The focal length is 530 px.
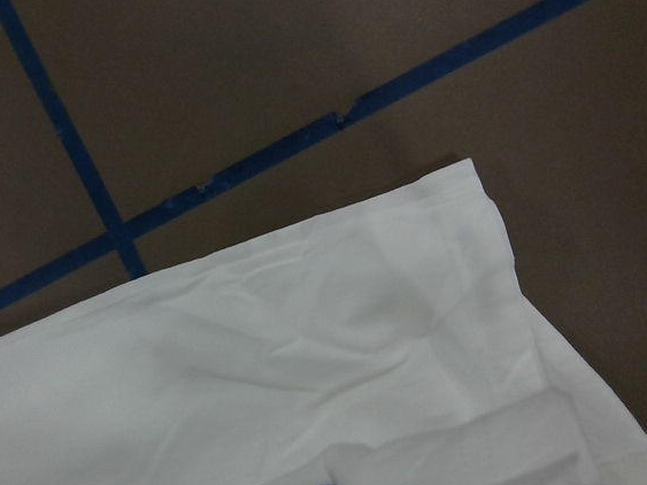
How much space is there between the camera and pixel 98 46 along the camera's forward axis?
0.26 meters

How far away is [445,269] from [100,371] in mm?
179

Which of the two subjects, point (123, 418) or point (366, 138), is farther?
point (123, 418)

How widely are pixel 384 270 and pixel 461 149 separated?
2.60 inches

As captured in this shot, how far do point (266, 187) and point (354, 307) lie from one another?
7.1cm

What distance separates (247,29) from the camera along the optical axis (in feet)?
0.82

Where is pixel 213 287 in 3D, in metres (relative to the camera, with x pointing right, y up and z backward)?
(-0.054, -0.022, -0.258)

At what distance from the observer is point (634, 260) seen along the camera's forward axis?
9.56 inches

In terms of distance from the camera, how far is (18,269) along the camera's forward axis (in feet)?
0.89

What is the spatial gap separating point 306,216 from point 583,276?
130 millimetres

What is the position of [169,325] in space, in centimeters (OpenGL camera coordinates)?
(-7.7, -4.1, -26.3)

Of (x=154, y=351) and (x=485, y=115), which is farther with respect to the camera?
(x=154, y=351)

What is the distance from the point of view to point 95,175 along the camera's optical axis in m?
0.26

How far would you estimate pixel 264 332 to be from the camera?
0.25 m

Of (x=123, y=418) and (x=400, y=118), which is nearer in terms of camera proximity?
(x=400, y=118)

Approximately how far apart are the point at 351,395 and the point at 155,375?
98 mm

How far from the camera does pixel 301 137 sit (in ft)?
0.83

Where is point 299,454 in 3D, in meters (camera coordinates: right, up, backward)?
(-0.012, -0.104, -0.262)

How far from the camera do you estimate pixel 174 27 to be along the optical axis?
0.25 m

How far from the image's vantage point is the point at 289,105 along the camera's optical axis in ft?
0.82
